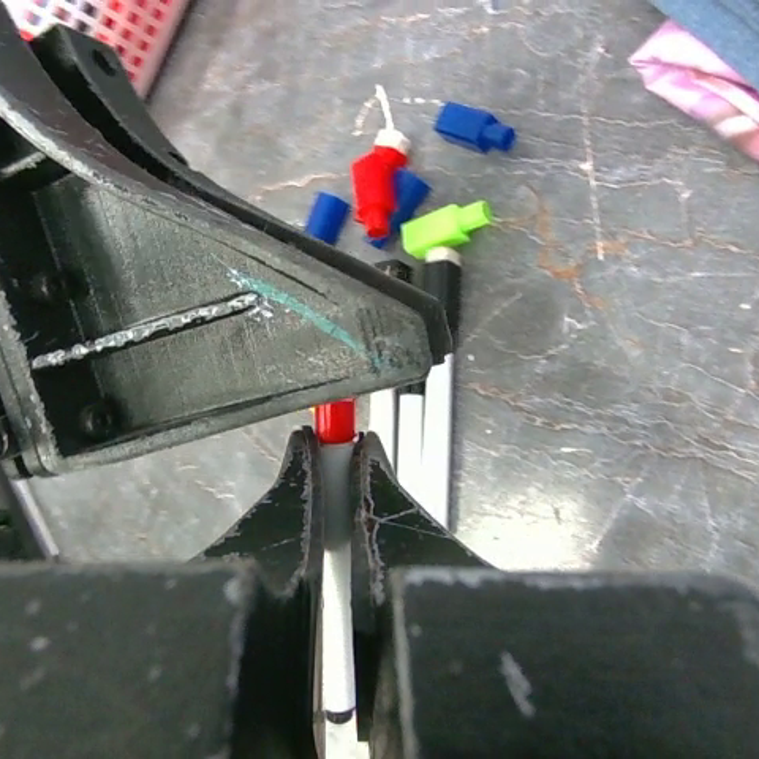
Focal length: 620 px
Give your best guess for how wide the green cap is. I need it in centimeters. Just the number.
1.5
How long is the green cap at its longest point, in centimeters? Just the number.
3.7
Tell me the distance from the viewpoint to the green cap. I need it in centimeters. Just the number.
23.8
